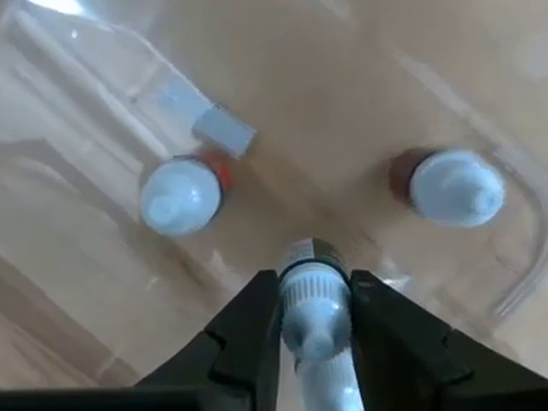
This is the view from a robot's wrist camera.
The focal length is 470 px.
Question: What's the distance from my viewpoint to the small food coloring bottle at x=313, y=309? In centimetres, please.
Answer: Looks like 9.7 cm.

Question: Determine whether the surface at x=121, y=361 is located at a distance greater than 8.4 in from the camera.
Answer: no

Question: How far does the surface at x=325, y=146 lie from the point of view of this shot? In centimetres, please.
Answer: About 14.5 cm.

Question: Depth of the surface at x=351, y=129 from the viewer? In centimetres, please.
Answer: Looks like 14.4 cm.

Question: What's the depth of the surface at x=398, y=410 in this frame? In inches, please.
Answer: 2.8 in, roughly.

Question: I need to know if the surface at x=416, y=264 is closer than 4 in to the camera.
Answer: no

